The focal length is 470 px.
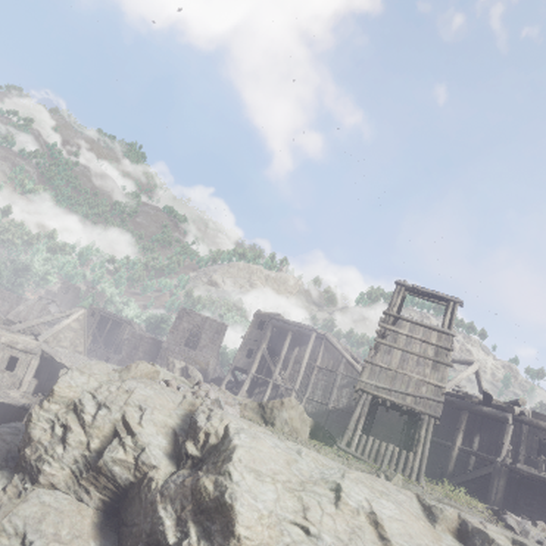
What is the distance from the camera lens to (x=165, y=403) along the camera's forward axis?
16.6m

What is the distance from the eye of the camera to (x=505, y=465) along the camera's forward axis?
22719mm

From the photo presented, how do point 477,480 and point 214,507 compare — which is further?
point 477,480

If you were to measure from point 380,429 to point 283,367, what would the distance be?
15275 mm

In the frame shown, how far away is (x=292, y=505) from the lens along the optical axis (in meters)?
12.7

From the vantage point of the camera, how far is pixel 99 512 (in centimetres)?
1471

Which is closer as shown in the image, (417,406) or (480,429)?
(417,406)

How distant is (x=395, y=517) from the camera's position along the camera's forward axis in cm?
1313

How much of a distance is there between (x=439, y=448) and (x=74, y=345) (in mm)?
26247

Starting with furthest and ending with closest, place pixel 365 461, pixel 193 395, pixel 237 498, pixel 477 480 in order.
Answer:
pixel 477 480
pixel 365 461
pixel 193 395
pixel 237 498

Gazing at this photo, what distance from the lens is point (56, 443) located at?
51.0ft

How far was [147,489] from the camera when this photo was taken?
13.8 m

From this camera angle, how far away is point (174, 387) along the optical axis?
58.4 ft

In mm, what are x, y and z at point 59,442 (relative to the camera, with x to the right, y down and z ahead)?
(-6751, 5445, 15628)

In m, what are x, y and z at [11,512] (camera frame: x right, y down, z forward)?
(-7.35, 6.81, 13.99)

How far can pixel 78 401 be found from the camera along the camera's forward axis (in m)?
16.4

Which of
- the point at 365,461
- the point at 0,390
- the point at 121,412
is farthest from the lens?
the point at 0,390

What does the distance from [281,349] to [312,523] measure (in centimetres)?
3307

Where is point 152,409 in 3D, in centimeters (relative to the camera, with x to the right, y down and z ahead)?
(-392, 456, 1595)

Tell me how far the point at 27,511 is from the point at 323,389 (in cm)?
3005

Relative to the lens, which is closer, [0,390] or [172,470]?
[172,470]

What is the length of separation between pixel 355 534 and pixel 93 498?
793 cm

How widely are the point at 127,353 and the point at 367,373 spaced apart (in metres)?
42.5
